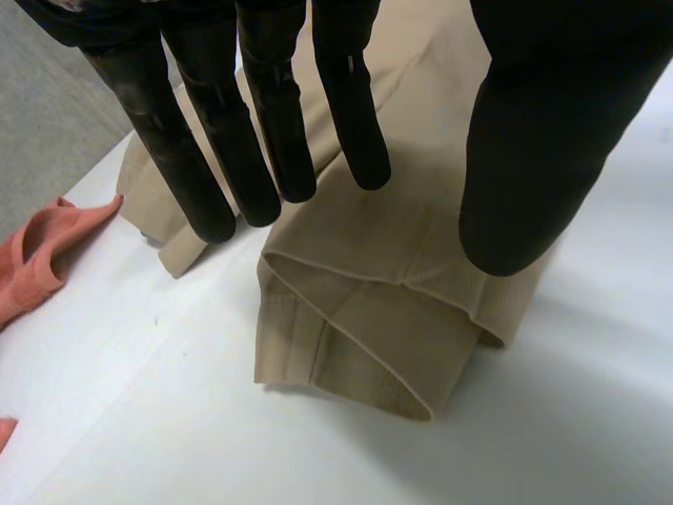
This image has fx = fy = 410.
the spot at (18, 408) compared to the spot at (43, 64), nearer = The spot at (18, 408)
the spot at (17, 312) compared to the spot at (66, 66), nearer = The spot at (17, 312)
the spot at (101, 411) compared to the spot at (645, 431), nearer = The spot at (645, 431)
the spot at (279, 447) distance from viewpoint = 6.3 inches
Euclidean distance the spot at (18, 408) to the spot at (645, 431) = 13.7 inches
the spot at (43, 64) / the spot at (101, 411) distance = 23.3 inches
